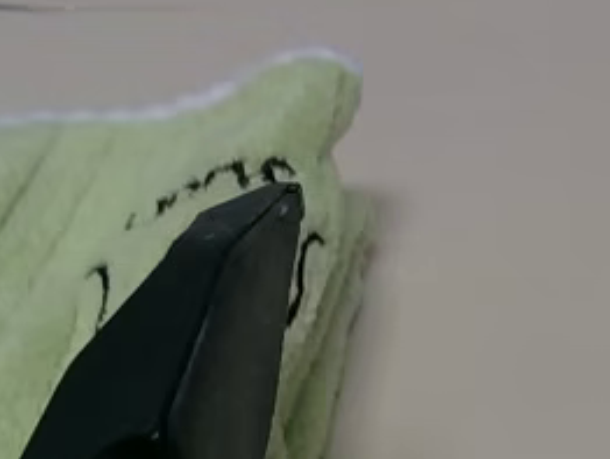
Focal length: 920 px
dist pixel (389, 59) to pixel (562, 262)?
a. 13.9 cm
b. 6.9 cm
a
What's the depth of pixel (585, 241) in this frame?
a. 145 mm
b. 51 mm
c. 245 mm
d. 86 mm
c
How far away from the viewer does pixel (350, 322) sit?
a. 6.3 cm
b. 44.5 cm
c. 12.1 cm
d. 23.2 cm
d
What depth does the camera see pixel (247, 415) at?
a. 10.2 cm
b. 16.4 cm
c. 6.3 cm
a
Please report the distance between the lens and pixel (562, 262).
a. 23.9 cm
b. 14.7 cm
a
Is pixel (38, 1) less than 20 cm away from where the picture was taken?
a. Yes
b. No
b
